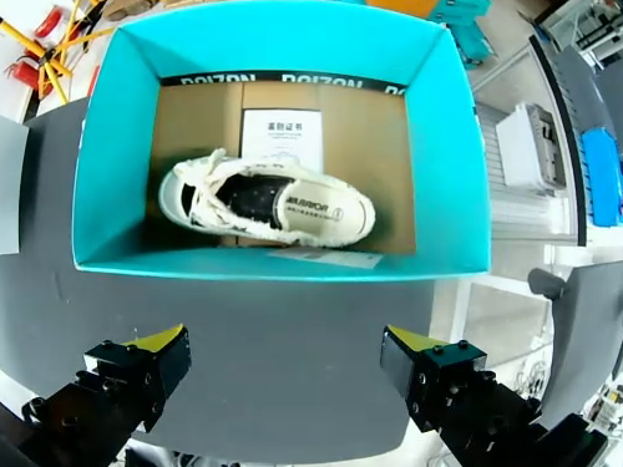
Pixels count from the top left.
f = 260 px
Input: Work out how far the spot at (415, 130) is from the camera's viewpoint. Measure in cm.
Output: 34.0 cm
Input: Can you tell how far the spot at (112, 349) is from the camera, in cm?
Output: 6.7 cm
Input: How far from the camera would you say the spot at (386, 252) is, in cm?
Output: 35.1 cm
